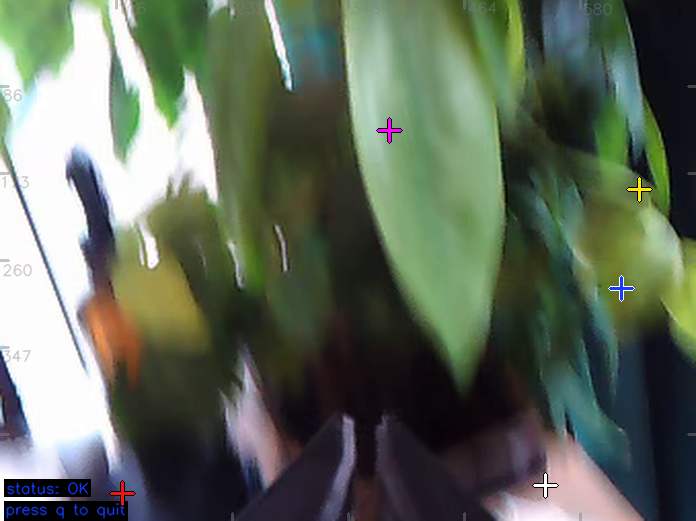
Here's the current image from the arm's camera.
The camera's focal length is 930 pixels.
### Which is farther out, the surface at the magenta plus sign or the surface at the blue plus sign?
The surface at the blue plus sign.

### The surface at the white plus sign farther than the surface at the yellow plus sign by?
12.2 cm.

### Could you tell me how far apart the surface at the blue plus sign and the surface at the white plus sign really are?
16.9 cm.

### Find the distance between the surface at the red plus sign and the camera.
51.7 cm.

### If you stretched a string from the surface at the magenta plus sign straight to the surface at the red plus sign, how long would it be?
38.2 cm.

